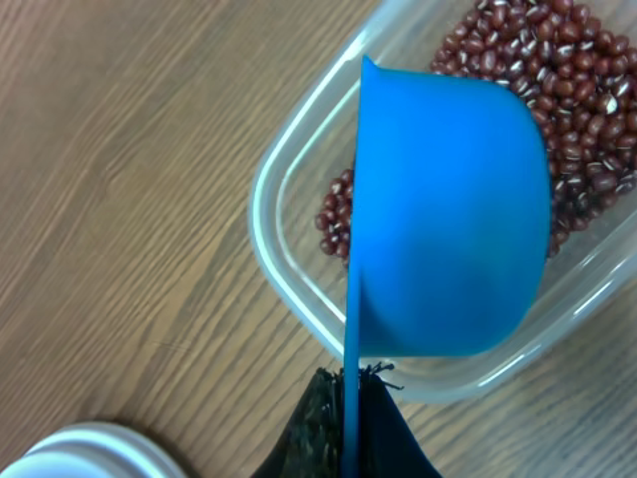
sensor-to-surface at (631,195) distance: 0.139m
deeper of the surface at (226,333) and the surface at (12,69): the surface at (12,69)
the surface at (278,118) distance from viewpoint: 0.242m
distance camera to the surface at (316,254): 0.216m
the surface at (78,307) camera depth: 0.294m
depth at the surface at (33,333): 0.309m
